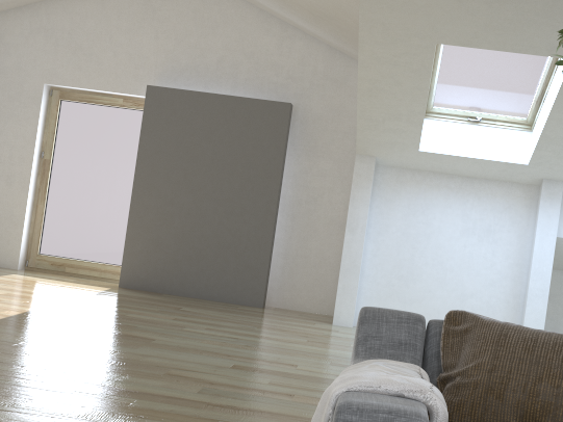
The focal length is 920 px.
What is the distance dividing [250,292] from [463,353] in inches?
293

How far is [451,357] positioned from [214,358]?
348 cm

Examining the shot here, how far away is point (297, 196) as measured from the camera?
33.7 feet

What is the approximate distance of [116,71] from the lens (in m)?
10.6

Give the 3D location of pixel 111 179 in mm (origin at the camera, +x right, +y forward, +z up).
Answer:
(-1958, 10762, 366)

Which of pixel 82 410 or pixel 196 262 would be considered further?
pixel 196 262

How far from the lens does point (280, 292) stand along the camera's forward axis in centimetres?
1026

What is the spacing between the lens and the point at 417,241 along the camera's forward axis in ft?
30.4

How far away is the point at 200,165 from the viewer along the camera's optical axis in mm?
10098

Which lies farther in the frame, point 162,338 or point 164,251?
point 164,251

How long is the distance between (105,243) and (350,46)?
143 inches

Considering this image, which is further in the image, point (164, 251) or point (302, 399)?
point (164, 251)

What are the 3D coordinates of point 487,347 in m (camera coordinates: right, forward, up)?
(0.58, 2.56, -0.38)

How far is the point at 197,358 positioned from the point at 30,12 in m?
6.29

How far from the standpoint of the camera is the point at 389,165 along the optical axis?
366 inches

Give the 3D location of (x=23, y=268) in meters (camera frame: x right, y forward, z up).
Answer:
(-2.98, 10.79, -0.67)

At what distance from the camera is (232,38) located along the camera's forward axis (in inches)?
410

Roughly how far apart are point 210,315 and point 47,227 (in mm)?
3202

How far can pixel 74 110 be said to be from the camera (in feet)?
35.6

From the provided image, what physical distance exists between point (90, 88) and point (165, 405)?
6.93m

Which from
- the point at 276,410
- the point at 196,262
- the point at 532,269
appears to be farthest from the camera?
the point at 196,262

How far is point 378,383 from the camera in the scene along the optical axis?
2.11 meters

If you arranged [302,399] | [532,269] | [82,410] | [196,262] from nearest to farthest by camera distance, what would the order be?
1. [82,410]
2. [302,399]
3. [532,269]
4. [196,262]
